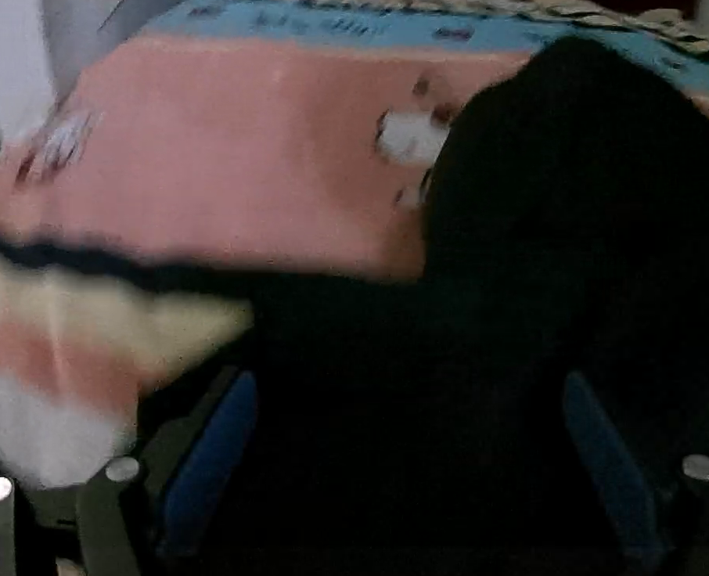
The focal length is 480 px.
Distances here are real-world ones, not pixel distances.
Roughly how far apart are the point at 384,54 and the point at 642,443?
0.720 metres

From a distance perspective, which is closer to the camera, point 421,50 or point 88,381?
point 88,381

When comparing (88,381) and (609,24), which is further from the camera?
(609,24)

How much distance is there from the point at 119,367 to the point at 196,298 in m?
0.065

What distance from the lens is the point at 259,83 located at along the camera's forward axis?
0.558m

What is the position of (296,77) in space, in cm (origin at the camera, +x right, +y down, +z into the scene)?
(-8.0, -27.1, 58.2)

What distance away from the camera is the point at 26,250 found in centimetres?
30.4

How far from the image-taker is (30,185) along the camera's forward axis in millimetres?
366

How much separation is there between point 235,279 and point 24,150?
1.104 ft

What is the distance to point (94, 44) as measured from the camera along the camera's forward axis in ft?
3.229

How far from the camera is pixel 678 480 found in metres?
0.065

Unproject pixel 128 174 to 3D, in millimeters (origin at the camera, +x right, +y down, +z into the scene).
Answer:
(-201, -94, 383)

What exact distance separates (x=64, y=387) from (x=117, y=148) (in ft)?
0.899

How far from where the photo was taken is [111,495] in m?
0.070

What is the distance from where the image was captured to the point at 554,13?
977 millimetres

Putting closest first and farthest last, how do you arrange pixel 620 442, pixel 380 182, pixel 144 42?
1. pixel 620 442
2. pixel 380 182
3. pixel 144 42

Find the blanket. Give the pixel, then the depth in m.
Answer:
(230, 153), 0.421 m

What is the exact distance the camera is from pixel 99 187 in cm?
36.5
